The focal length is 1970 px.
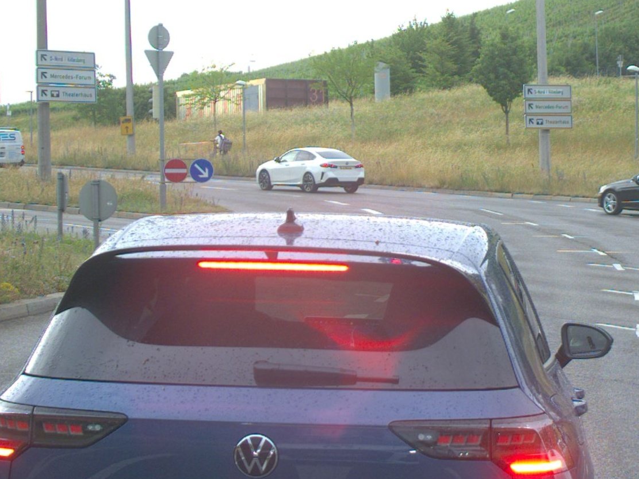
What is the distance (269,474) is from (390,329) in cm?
47

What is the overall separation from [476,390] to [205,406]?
679mm

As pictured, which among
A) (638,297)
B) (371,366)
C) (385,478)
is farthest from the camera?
(638,297)

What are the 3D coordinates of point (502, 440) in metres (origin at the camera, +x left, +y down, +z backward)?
(-0.45, 0.50, -4.88)

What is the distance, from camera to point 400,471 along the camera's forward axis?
15.9 feet

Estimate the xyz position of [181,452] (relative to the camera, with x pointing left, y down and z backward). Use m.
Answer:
(0.34, 0.52, -4.91)

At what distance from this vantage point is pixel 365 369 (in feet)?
16.5

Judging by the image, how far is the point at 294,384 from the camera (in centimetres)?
494

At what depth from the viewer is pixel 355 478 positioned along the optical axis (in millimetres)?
4838

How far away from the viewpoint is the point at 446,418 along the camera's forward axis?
4863 millimetres

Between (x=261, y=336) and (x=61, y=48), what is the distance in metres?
54.4

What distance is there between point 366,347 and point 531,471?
53 centimetres

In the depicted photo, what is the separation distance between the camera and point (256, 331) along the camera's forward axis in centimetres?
586

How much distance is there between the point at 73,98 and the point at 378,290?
5439 cm

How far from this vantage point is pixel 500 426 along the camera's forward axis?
4889 mm

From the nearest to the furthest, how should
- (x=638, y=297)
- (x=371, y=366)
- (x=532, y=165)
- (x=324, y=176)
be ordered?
1. (x=371, y=366)
2. (x=638, y=297)
3. (x=324, y=176)
4. (x=532, y=165)

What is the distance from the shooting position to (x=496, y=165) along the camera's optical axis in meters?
72.7

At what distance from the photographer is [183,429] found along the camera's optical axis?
193 inches

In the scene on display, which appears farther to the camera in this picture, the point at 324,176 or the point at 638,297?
the point at 324,176

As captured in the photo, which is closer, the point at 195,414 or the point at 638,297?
the point at 195,414

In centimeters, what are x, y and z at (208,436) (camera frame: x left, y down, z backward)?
(27, 48, -489)

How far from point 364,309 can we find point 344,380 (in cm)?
22

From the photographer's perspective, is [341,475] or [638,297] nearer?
[341,475]
